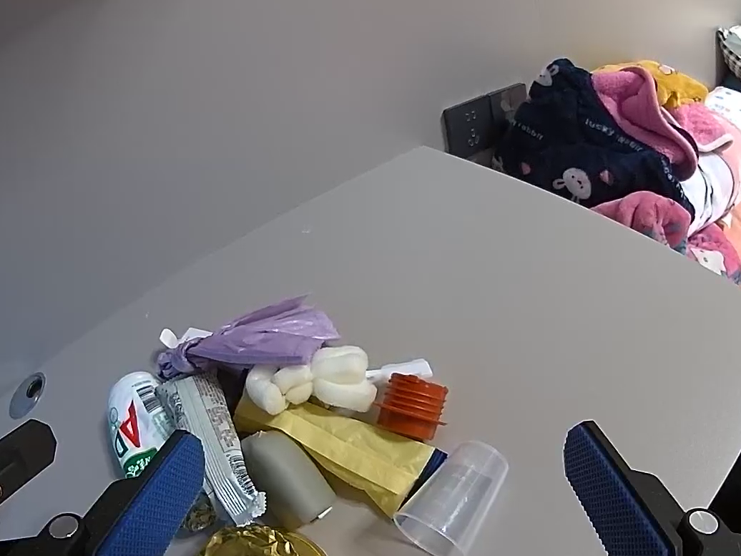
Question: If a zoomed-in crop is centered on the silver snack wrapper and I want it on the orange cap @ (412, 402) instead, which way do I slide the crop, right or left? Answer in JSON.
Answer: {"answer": "right"}

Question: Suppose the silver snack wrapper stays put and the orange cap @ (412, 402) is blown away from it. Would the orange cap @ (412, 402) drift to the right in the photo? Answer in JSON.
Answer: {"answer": "yes"}

